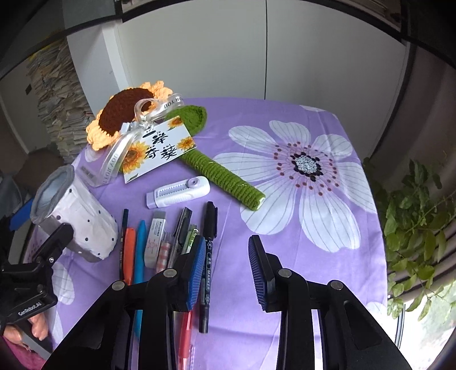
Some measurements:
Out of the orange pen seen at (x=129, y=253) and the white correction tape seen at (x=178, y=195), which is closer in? The orange pen.
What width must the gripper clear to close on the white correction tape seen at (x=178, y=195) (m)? 0.027 m.
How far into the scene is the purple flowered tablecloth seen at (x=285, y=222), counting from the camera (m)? 0.186 m.
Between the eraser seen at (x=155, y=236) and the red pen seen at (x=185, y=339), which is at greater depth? The eraser.
